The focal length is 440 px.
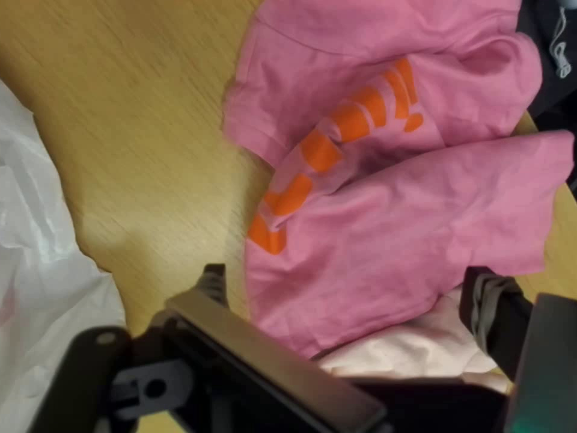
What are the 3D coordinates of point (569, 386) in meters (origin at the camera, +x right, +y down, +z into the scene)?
(0.053, 0.032, 0.087)

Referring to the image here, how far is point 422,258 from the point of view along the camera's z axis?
30.2cm

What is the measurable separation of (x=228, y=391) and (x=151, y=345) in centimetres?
2.8

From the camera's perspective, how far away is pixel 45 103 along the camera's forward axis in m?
0.254

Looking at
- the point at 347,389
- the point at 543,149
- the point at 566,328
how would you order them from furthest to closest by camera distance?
1. the point at 543,149
2. the point at 566,328
3. the point at 347,389

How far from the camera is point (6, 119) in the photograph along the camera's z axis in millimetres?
251

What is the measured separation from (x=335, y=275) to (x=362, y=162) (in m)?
0.076

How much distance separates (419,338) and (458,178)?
0.341ft

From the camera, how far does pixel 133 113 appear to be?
261 mm

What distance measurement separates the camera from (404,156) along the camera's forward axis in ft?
0.932

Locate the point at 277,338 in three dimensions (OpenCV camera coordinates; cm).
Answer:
(-0.8, 8.7, 31.5)

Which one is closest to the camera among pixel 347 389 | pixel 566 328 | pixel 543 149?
pixel 347 389

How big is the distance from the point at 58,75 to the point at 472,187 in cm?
25.4

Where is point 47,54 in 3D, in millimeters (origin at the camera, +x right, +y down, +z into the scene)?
(-135, -91, 241)

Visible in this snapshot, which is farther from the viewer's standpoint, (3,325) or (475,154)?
(3,325)

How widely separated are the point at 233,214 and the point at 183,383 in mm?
191

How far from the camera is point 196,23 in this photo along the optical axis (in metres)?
0.242

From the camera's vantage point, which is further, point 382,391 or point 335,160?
point 335,160

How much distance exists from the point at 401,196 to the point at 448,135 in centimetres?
5.1

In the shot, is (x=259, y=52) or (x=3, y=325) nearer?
(x=259, y=52)

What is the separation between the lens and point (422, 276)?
0.306 meters

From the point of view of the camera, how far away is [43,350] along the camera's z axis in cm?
33.6

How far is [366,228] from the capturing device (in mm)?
276
